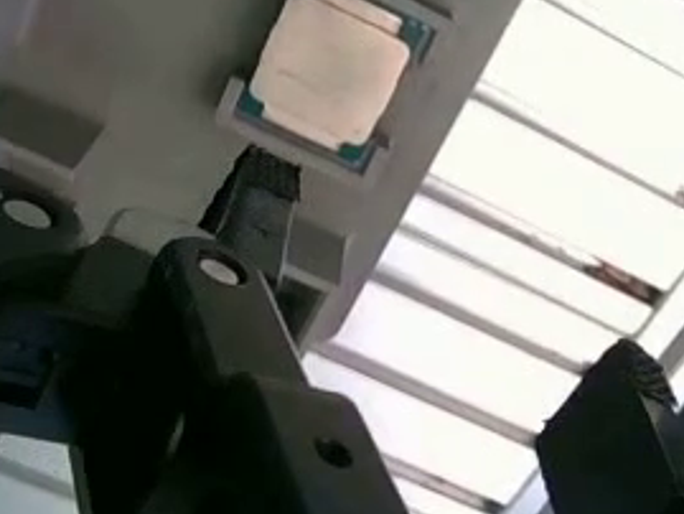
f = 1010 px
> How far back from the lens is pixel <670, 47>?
13.5 inches
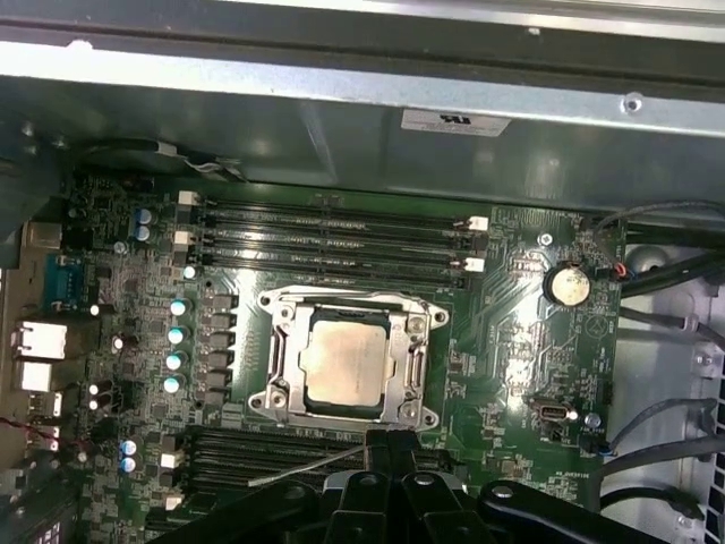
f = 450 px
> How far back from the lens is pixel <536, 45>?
3.6 inches
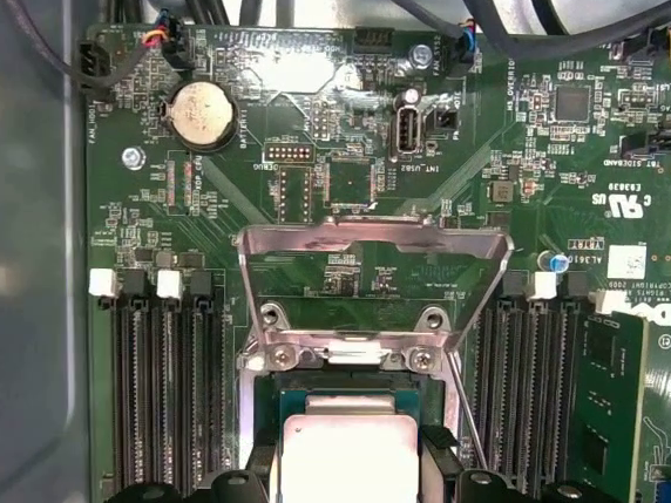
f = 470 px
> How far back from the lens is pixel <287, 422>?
5.6 inches
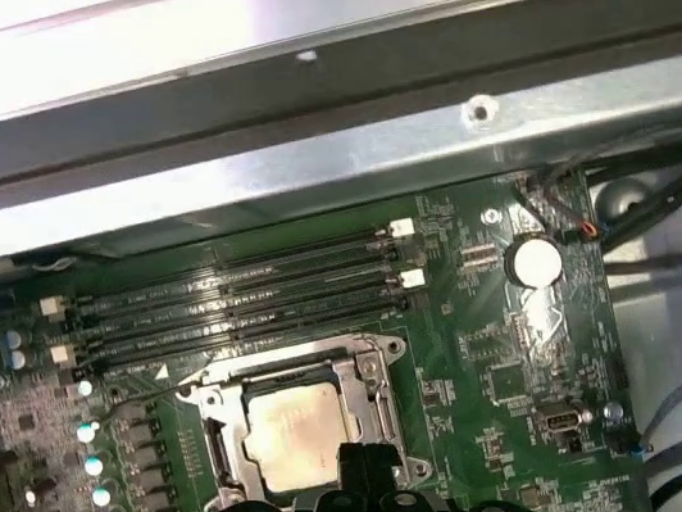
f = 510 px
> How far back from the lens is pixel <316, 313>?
8.7 inches
